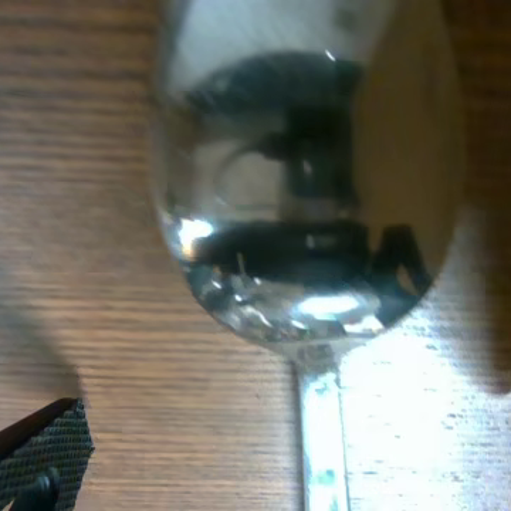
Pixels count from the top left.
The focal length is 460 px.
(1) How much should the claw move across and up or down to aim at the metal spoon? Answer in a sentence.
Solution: The planar move that aligns the end effector with the metal spoon is 0.1 centimetres to the right and 5.8 centimetres up.
